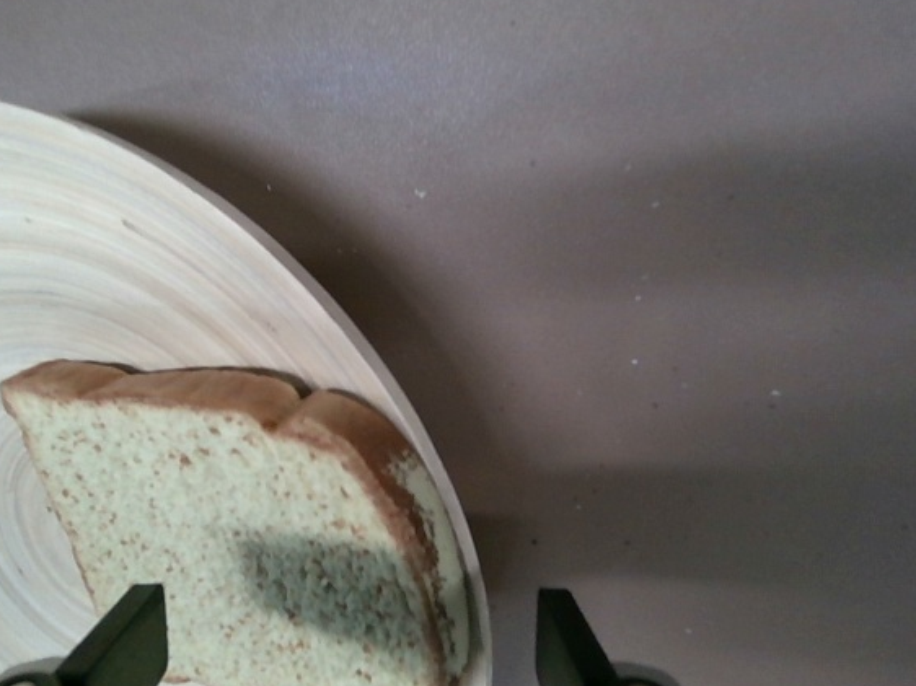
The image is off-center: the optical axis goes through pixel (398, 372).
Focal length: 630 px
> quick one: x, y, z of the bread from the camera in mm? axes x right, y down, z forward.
(-27, 33, 149)
